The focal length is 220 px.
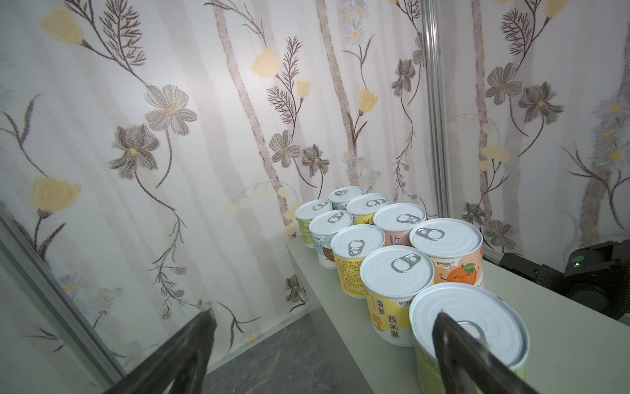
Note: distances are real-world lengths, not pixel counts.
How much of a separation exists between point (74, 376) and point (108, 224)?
316 mm

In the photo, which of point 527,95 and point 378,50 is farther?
point 378,50

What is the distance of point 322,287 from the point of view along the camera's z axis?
32.5 centimetres

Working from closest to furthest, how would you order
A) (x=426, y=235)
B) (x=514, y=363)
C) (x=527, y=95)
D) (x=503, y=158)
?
1. (x=514, y=363)
2. (x=426, y=235)
3. (x=527, y=95)
4. (x=503, y=158)

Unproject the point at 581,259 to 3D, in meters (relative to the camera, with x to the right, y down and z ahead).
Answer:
(0.404, 0.094, 0.341)

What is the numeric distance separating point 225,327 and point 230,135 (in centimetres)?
54.8

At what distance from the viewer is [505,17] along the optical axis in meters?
0.59

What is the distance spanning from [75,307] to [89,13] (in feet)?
1.99

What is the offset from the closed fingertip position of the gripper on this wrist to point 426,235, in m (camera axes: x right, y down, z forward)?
(0.129, -0.004, 0.177)

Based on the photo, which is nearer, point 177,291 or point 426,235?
point 426,235

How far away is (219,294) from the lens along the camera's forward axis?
663 millimetres

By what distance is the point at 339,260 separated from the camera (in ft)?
0.94

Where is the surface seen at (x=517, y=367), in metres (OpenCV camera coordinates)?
(0.118, 0.098, 0.132)

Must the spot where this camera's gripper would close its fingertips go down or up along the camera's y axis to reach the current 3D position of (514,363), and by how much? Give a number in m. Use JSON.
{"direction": "down", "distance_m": 0.047}

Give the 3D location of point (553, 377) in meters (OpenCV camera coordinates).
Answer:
(0.180, 0.134, 0.171)

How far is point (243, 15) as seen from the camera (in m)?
0.56

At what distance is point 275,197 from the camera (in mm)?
686

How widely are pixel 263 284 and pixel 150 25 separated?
0.70 m

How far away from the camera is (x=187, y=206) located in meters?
0.59

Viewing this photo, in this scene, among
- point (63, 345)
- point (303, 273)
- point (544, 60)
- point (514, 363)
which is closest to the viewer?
point (514, 363)

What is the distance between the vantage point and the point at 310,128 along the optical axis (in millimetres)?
692

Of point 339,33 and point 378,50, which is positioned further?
point 378,50

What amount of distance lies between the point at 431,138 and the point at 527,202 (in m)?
0.38

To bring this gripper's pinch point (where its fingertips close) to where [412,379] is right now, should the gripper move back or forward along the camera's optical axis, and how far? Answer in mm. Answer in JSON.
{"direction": "forward", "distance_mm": 101}

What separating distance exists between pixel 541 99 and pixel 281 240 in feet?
2.70

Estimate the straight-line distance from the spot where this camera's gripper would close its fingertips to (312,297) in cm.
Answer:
28.6

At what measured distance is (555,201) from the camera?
2.065 feet
